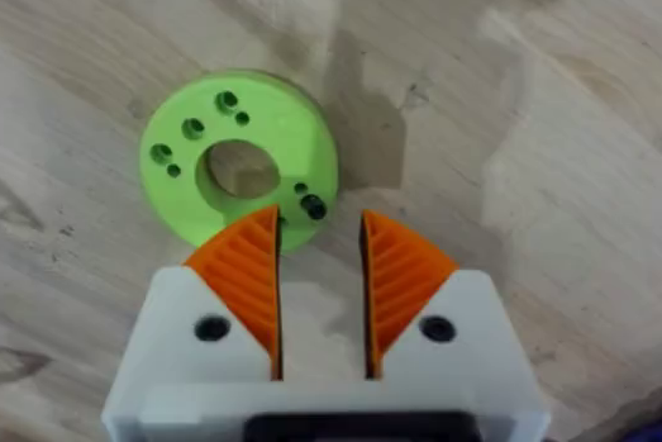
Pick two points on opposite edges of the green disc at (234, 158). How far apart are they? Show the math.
Real size ≈ 8.5 cm
Edge pixels: (141, 153), (336, 164)
Size in pixels = √((336 − 141)² + (164 − 153)²) = 195 px
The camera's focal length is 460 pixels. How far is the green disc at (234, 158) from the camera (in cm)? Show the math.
Distance = focal length × real size / size in pixels = 460 × 8.5 / 195 = 20.1 cm
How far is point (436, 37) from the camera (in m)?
0.19
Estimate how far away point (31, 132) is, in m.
0.22
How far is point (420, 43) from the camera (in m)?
0.19
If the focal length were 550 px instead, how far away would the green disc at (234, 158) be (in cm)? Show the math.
Distance = focal length × real size / size in pixels = 550 × 8.5 / 195 = 24.0 cm
